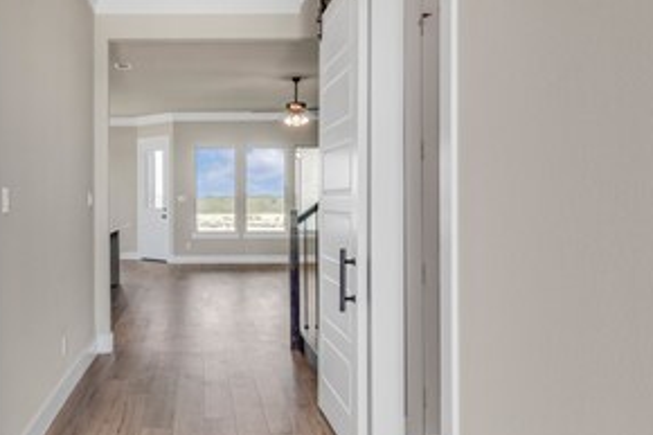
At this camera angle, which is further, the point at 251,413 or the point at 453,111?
the point at 251,413

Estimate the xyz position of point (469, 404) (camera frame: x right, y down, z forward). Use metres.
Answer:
(0.37, 0.51, 1.98)

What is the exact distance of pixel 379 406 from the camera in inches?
119

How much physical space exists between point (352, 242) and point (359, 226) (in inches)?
5.2

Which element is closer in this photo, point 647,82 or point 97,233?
point 647,82

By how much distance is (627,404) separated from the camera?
1.31 meters

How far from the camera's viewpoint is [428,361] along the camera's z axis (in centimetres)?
350

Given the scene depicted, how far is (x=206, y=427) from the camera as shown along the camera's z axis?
3511 mm

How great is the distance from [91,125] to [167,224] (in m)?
7.35

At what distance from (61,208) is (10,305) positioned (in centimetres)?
122

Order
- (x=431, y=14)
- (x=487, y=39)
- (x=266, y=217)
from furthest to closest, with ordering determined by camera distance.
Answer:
(x=266, y=217), (x=431, y=14), (x=487, y=39)

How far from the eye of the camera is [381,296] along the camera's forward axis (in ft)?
9.82

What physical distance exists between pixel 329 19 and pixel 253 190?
8694mm

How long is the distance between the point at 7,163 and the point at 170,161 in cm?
938

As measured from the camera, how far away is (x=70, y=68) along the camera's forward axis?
4.01 m

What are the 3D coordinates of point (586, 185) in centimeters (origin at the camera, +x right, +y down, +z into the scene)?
(48, -6, 141)

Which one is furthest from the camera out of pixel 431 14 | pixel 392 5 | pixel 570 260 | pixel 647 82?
pixel 431 14

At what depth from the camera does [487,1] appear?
1830 millimetres

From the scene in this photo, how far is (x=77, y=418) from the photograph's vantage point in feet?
11.6

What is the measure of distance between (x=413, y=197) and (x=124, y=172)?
32.4ft

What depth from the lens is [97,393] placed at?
13.1ft

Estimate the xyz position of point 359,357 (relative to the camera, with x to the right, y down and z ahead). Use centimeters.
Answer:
(12, 61, 303)

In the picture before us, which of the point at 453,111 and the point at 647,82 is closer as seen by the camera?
the point at 647,82
